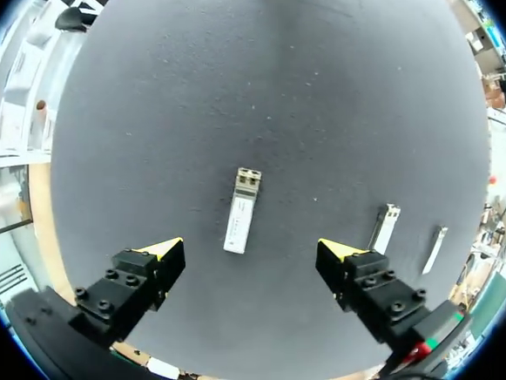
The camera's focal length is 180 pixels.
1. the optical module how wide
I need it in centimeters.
1.4 cm.
